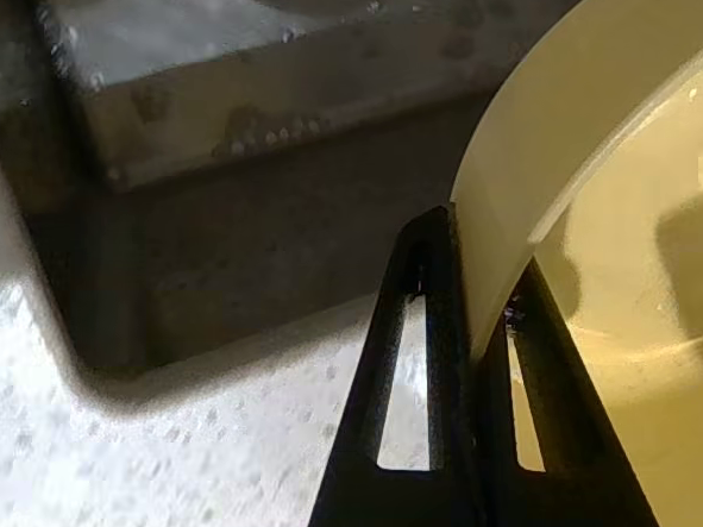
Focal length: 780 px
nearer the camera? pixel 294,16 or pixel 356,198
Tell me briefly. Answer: Of pixel 294,16 and pixel 356,198, the one in front from the camera's view is pixel 356,198.
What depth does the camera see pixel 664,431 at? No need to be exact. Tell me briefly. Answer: The range from the camera to pixel 664,431 is 17 cm.
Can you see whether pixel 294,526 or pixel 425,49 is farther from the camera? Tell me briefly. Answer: In this photo, of pixel 294,526 and pixel 425,49, the more distant one is pixel 425,49.
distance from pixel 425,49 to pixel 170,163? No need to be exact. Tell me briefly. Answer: In the real scene, pixel 425,49 and pixel 170,163 are separated by 16 cm, point to point.
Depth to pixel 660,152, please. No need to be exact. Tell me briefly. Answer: Pixel 660,152 lies at roughly 15 cm from the camera.
